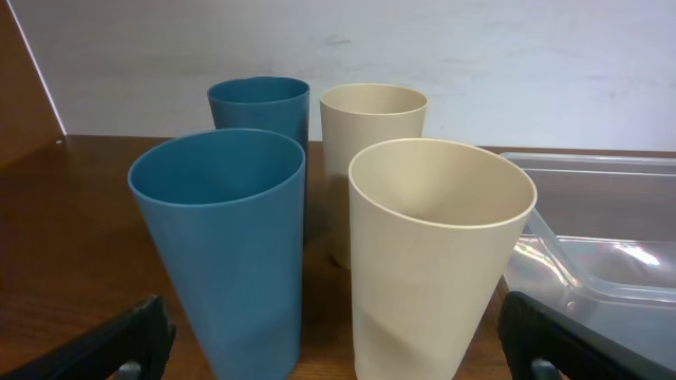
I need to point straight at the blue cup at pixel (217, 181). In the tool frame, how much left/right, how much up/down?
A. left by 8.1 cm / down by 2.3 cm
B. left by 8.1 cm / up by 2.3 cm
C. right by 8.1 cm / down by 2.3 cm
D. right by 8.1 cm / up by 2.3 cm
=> A.
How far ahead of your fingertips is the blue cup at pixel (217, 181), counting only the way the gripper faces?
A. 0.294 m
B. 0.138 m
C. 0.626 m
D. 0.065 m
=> B.
